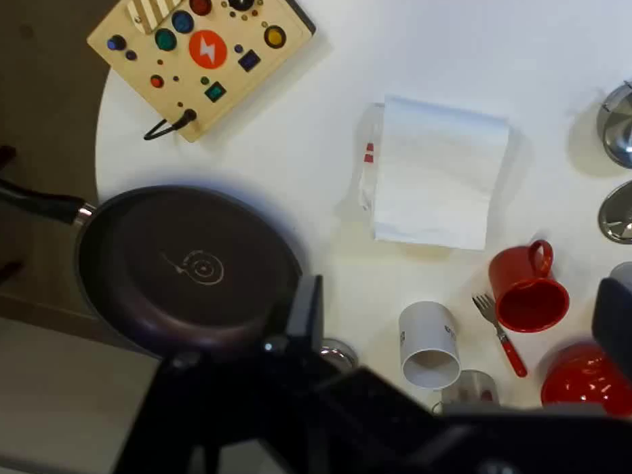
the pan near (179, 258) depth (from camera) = 73.4 cm
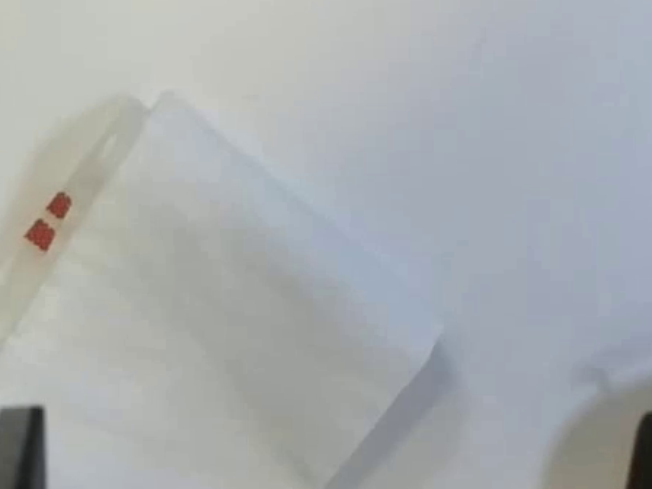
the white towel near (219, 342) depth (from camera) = 42.8 cm
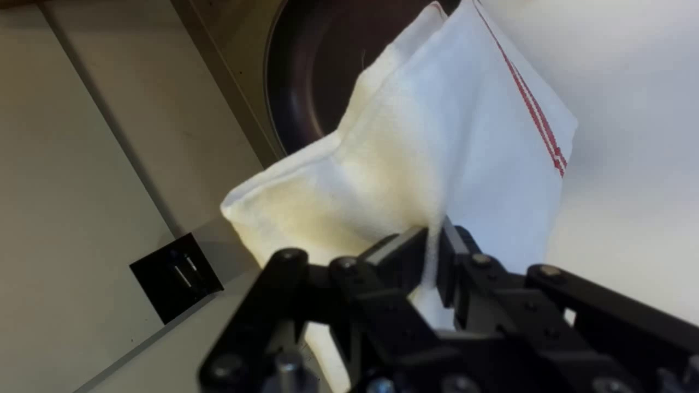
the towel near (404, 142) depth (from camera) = 15.5 cm
